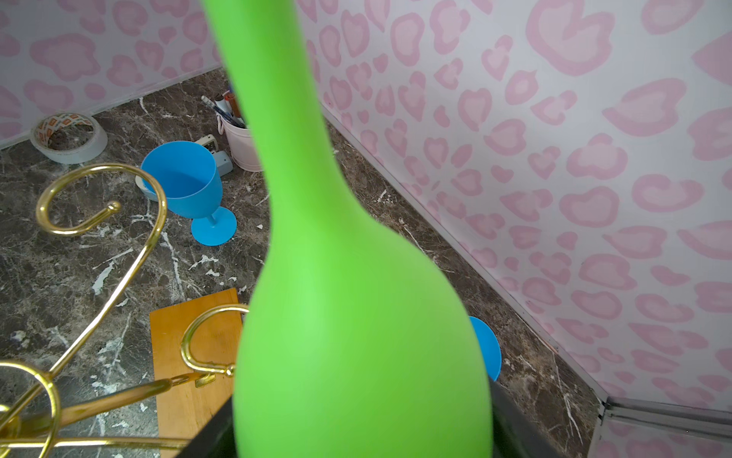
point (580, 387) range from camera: 54.4 centimeters.
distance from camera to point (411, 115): 51.5 centimeters.
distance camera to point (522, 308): 58.5 centimeters.
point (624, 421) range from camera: 54.3 centimeters.
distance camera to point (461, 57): 39.8 centimeters.
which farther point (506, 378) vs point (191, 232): Point (191, 232).
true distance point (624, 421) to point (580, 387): 11.4 centimeters.
